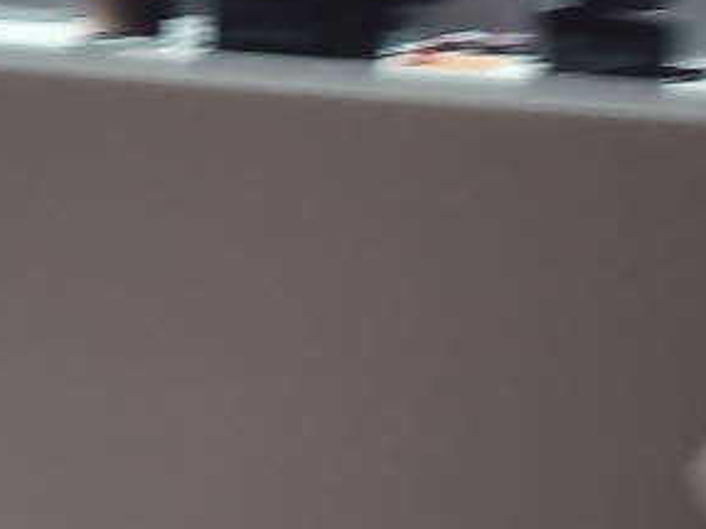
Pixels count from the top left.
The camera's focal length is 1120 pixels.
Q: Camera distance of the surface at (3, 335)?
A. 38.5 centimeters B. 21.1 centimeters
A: A
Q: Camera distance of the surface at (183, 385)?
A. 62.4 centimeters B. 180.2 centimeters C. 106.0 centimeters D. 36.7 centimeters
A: D
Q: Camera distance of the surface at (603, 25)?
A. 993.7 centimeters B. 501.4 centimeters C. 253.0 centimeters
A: C
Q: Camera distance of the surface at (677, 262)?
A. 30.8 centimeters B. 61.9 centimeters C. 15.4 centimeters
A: A
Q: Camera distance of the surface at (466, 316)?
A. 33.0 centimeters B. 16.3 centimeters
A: A
